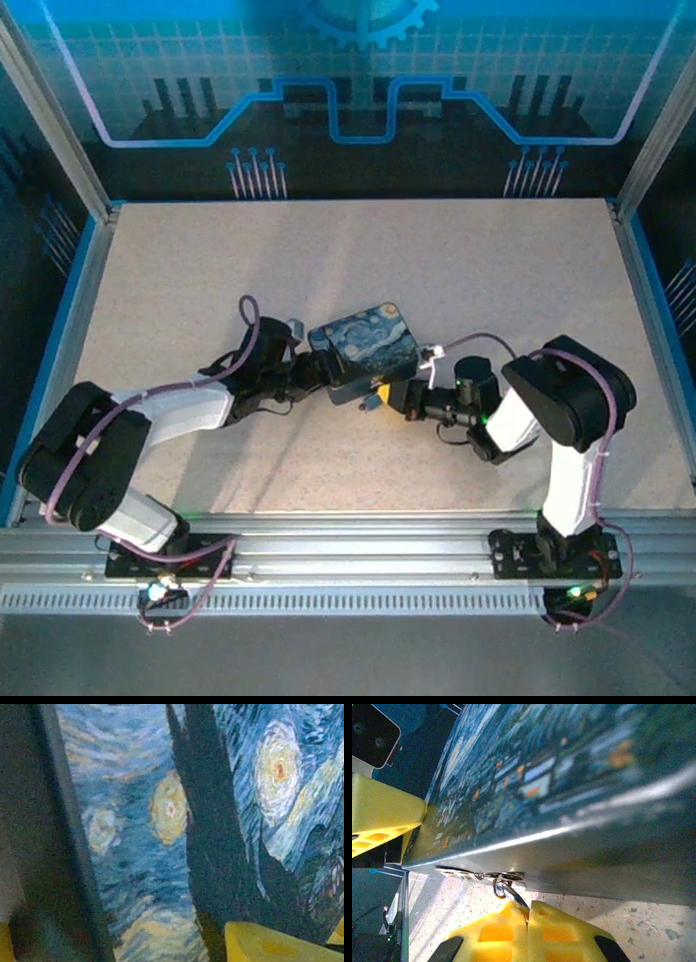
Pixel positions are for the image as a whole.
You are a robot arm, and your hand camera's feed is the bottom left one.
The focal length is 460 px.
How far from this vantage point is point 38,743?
5.5 cm

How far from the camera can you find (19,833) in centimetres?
6.7

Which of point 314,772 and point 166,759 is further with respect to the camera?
point 314,772

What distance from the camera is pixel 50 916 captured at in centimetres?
7.2

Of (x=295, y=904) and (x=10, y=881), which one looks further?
(x=295, y=904)

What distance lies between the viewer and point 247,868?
98mm

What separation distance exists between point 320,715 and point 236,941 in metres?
0.063

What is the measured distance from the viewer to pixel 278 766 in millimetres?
102

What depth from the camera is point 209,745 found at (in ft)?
0.263

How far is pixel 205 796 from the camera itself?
82 millimetres

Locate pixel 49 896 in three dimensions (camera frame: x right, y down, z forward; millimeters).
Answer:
(-19, 10, 69)

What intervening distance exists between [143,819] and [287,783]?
0.161ft

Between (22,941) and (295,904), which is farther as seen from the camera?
(295,904)

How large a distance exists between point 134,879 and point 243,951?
2.5 centimetres

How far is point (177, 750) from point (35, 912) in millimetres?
35

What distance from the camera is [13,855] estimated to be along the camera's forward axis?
7.1cm

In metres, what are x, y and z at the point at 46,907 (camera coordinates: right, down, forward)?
(-0.020, 0.012, 0.071)
